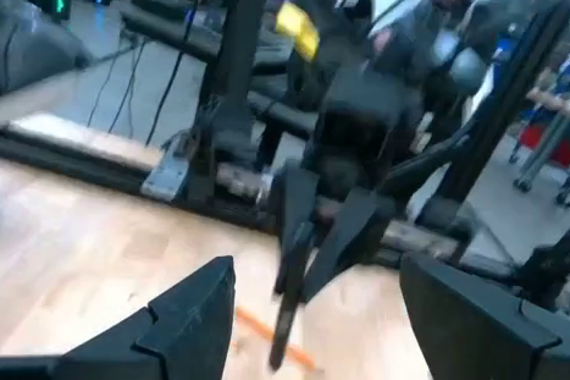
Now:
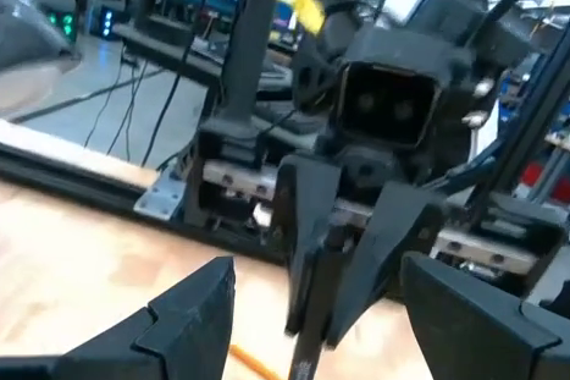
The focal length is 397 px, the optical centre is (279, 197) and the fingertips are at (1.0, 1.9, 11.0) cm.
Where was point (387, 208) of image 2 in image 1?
[349, 210]
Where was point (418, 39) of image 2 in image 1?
[379, 86]
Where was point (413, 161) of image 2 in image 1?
[374, 171]
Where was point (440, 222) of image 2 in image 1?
[385, 222]
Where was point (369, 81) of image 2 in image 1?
[340, 119]
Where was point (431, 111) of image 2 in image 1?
[385, 141]
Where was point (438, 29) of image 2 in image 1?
[404, 65]
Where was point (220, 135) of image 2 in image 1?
[230, 151]
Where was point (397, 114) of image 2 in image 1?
[363, 136]
